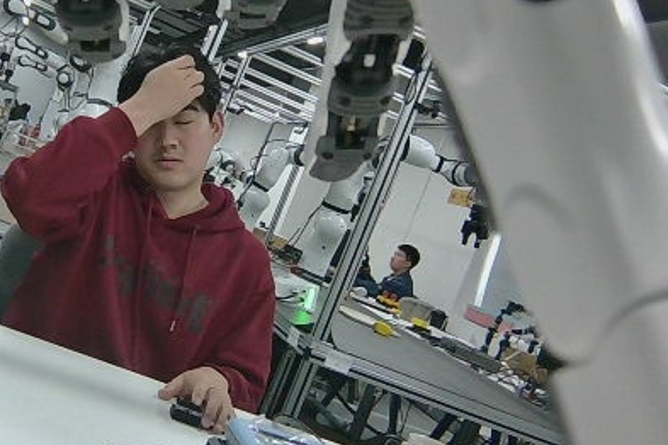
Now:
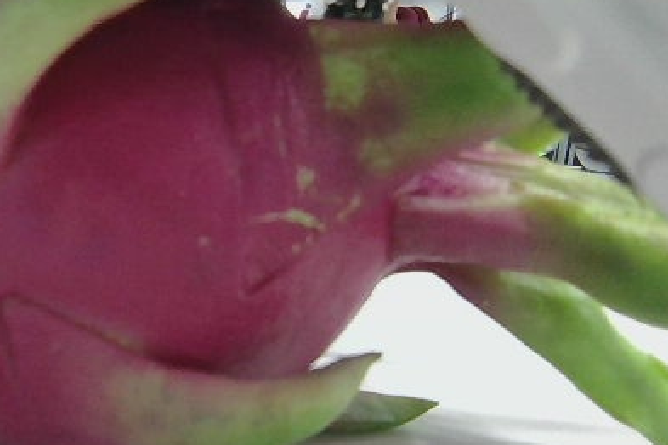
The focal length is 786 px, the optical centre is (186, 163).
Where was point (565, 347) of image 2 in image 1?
out of view
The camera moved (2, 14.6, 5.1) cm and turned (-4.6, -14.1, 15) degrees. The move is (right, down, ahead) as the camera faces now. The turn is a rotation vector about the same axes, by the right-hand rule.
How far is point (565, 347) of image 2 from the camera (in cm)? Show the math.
Match in image 1: out of view, so can't triangulate
Estimated depth: about 14.6 cm
